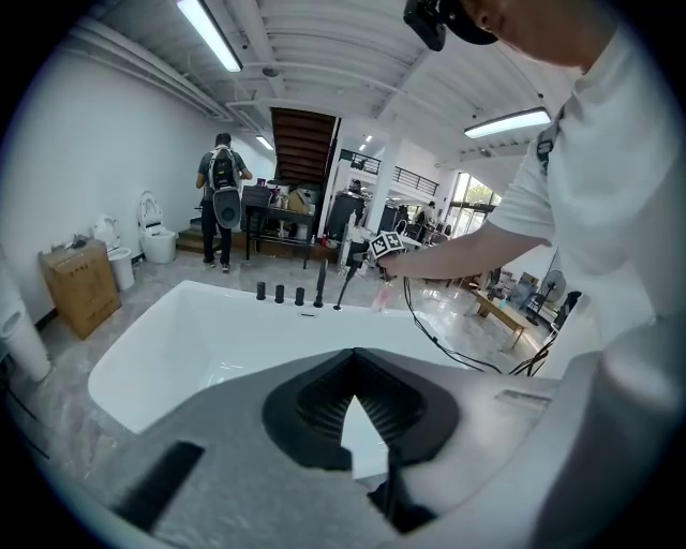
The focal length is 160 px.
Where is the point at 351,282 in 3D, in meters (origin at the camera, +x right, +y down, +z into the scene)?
(0.053, 0.179, 2.559)

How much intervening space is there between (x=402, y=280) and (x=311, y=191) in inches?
110.29

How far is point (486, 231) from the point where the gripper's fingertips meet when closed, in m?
0.404

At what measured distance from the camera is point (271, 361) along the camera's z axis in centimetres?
75.0

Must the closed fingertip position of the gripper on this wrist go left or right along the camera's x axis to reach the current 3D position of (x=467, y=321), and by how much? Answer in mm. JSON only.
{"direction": "right", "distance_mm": 1960}

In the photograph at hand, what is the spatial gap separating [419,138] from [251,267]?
3864 mm

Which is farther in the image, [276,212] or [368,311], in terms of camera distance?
[276,212]

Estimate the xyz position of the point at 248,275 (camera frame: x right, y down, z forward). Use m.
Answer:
(-1.359, 0.051, 2.011)

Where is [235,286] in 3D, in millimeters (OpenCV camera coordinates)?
(-1350, 187, 1716)

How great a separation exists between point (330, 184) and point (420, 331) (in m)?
2.840

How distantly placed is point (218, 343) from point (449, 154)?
14.757 ft

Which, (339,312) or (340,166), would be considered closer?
(339,312)

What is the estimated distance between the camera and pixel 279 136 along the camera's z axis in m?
2.861

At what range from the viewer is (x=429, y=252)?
17.01 inches

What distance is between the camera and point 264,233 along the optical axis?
2676 millimetres

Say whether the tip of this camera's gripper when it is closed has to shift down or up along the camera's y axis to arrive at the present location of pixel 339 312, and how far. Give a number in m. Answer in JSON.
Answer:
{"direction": "down", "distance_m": 0.168}

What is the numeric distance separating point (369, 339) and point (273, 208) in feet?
7.241

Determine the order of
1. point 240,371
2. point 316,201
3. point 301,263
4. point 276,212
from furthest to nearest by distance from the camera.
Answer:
point 316,201, point 301,263, point 276,212, point 240,371

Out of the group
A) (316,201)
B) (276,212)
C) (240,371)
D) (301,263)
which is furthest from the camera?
(316,201)

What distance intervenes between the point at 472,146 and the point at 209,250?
15.715 ft

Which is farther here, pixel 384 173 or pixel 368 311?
pixel 384 173

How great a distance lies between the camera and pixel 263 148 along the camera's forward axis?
4.629 metres

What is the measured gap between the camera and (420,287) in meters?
3.055

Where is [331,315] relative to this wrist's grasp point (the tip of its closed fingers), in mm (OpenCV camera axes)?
(-92, 181, 722)

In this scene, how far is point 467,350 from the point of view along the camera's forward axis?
63.18 inches

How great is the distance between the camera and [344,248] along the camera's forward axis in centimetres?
258.0

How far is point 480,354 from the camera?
1544 mm
